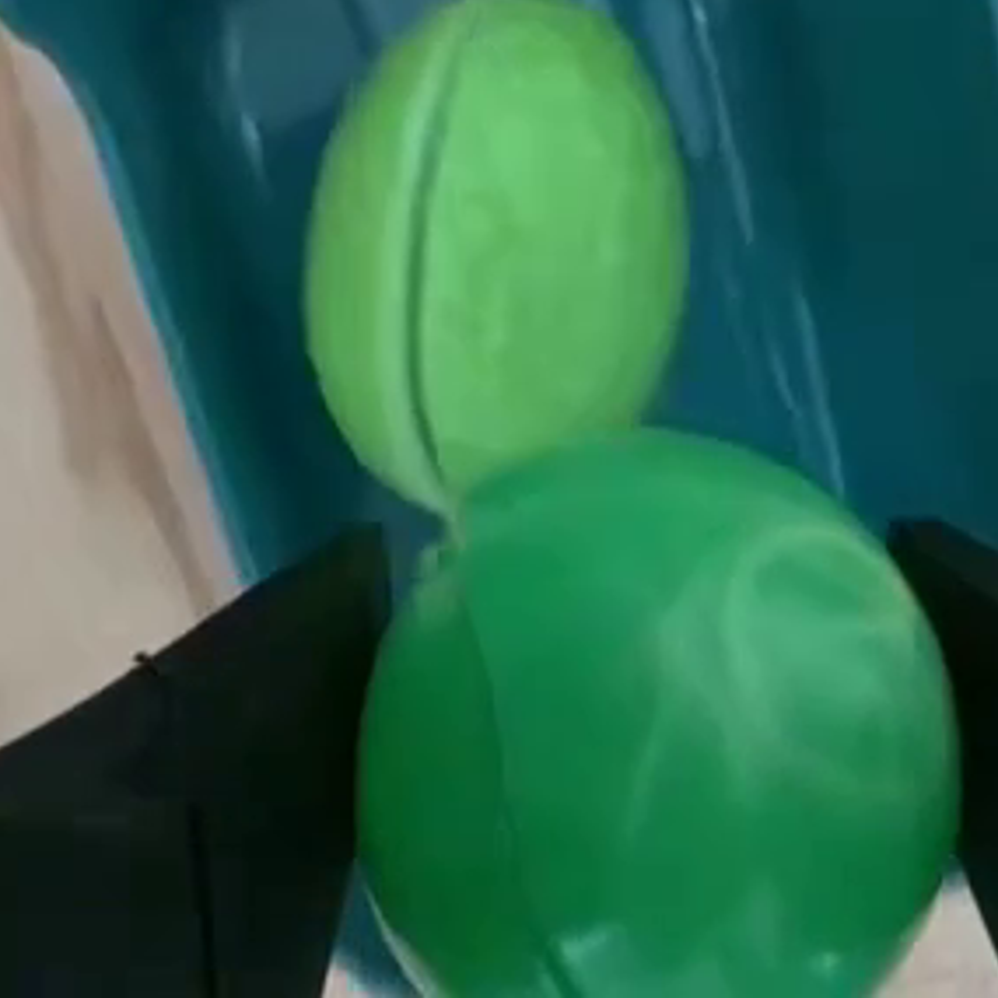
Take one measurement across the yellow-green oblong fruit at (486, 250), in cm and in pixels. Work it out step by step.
Physical size: about 5.0 cm
Edges: (309, 250), (684, 250)
Apparent size = 684 - 309 = 375 px
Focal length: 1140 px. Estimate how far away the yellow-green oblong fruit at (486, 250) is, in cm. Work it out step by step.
Depth = focal length * physical size / apparent size = 1140 * 5.0 / 375 = 15.2 cm
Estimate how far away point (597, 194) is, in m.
0.145
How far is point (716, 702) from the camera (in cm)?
7.3
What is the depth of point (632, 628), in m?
0.075
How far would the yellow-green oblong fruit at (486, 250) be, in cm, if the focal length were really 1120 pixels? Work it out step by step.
Depth = focal length * physical size / apparent size = 1120 * 5.0 / 375 = 14.9 cm
